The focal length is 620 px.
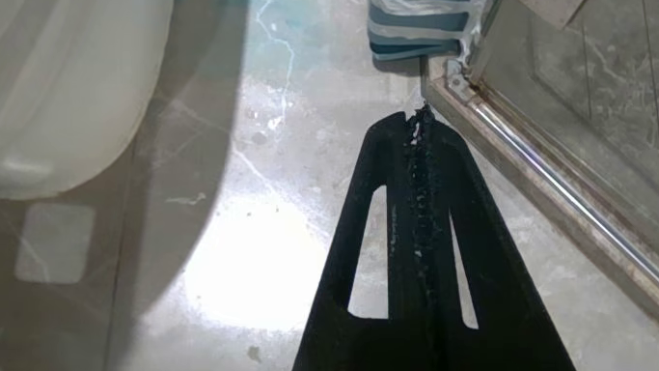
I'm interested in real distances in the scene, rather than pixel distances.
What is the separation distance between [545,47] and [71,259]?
0.524m

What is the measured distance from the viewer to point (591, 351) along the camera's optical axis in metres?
0.624

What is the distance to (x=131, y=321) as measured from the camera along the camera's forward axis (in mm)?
659

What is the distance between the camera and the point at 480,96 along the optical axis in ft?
2.154

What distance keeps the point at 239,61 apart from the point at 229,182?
0.148 metres

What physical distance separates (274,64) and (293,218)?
187mm

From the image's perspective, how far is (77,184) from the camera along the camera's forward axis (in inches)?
27.57

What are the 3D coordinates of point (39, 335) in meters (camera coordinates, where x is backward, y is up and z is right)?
(-0.659, -0.155, -0.300)

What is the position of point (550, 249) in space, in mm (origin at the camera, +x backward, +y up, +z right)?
(-655, -68, 235)

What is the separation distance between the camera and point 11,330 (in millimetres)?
662

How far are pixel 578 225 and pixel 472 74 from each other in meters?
0.189

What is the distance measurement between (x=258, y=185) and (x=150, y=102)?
0.163 metres

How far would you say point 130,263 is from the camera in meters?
0.675

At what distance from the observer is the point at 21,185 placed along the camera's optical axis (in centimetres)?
65.6

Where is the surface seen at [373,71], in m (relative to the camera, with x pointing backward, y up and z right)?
(-0.724, 0.133, 0.053)

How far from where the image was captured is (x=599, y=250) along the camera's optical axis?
24.73 inches

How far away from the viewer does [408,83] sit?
71.8 cm

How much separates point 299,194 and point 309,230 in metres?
0.041
